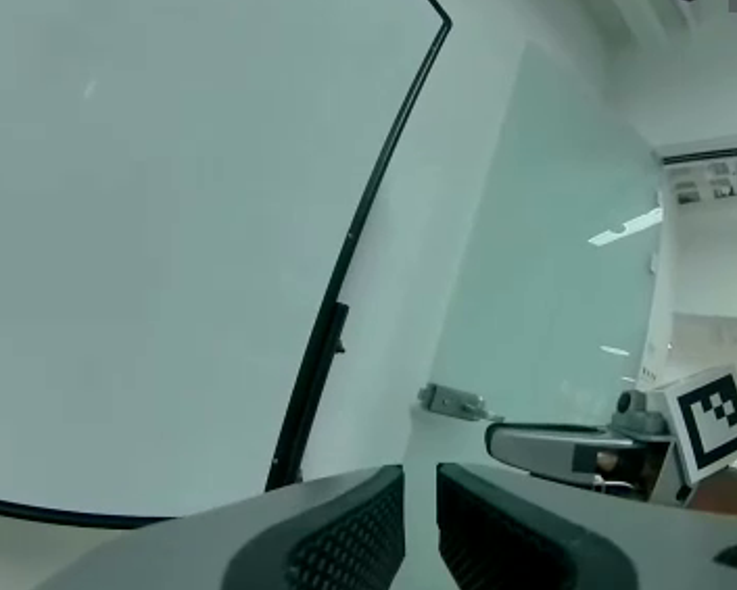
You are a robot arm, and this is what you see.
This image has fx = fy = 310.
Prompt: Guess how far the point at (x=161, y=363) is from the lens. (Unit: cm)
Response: 29.8

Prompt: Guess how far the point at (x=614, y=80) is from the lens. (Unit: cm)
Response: 127.4

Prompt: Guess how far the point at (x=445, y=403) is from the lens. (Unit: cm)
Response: 75.9

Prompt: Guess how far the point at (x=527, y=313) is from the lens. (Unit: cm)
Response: 85.6

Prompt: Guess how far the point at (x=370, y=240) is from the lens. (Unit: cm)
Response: 75.5

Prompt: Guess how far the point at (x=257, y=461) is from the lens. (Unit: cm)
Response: 37.0

